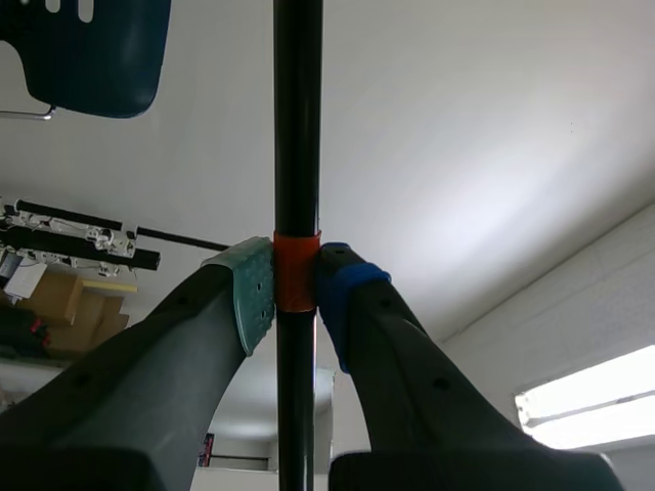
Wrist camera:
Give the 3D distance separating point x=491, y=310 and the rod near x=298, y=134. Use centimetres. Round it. 235 centimetres
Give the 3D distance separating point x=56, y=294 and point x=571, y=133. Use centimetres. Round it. 231 centimetres
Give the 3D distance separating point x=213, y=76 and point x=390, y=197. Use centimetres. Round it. 74 centimetres
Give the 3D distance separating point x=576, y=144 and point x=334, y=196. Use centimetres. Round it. 82 centimetres
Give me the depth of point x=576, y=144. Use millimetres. 1264 millimetres
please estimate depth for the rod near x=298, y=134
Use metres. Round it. 0.11 metres
